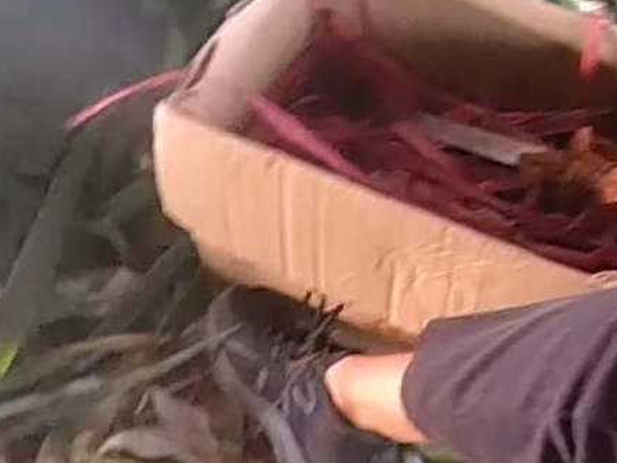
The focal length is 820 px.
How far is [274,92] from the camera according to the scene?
3.078ft

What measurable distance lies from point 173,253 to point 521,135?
1.287 feet

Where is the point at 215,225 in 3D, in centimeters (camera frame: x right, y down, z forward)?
(-7.9, -0.5, 72.7)

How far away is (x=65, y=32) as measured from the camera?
3.208ft

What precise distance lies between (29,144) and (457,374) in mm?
609

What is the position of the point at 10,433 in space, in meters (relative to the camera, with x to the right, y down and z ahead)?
(-0.269, 0.184, 0.794)

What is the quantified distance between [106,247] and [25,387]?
16.4cm

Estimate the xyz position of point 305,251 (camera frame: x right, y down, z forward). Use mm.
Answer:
(-2, 17, 689)

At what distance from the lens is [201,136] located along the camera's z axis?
0.664 m

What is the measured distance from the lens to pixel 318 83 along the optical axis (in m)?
0.936

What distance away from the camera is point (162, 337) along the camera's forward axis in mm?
860

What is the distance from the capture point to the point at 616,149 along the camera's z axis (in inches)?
30.17

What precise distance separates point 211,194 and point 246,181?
46 millimetres

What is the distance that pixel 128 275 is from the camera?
896 millimetres

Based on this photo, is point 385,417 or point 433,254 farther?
point 385,417

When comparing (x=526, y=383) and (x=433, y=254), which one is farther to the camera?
(x=433, y=254)

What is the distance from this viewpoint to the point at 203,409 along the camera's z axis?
815 millimetres

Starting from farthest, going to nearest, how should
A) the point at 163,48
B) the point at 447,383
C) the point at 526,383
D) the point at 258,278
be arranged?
the point at 163,48
the point at 258,278
the point at 447,383
the point at 526,383

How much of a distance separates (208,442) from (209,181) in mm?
257

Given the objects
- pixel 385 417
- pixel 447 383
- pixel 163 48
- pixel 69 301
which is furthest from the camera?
pixel 163 48

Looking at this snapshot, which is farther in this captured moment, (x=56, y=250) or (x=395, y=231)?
(x=56, y=250)

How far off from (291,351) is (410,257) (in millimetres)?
176

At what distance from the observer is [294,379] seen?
2.393 ft
